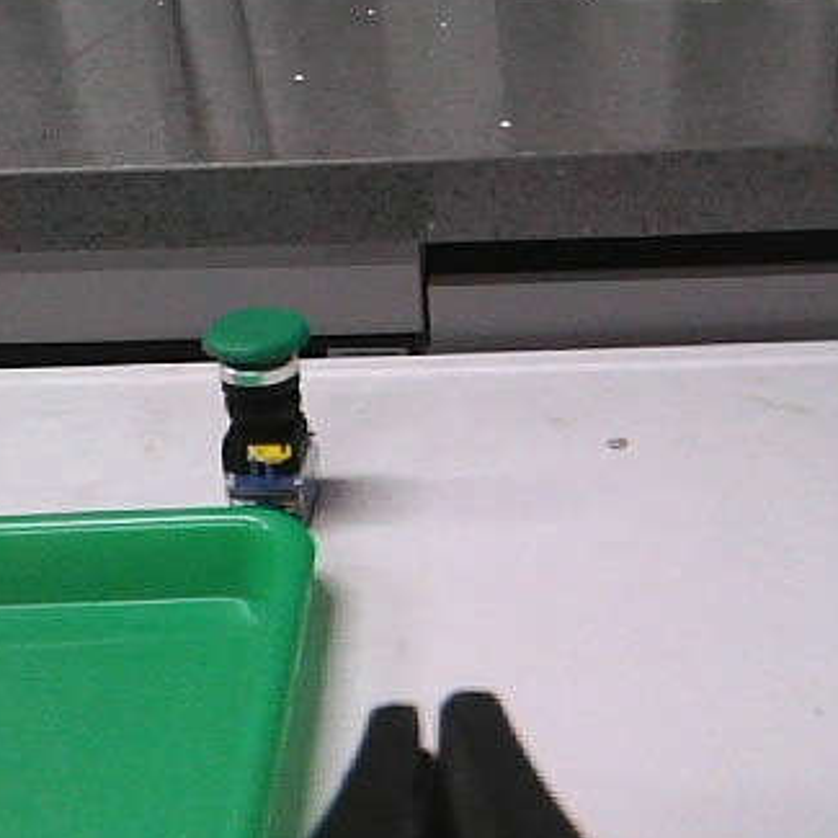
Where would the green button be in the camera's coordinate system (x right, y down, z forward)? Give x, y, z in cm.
-5.9, -4.0, 45.0
